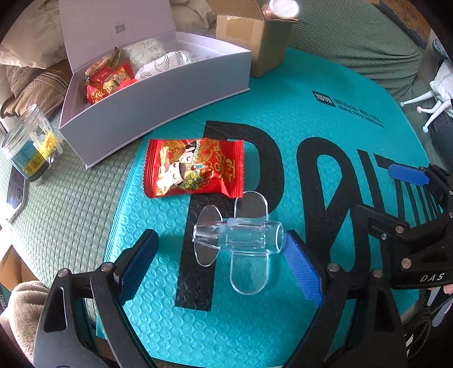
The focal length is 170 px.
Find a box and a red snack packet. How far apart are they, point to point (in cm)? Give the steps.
Box: at (85, 124), depth ≈ 11.2 cm
Red snack packet: at (203, 165), depth ≈ 12.5 cm
Offset across the image ≈ 11.3 cm
Depth offset = 12.5 − 11.2 = 1.3 cm
Total distance = √(offset across the image² + depth offset²) = √(11.3² + 1.3²) = 11.4 cm
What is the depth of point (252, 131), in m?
0.176
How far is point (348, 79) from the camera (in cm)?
31.3
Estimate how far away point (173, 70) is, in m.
0.132
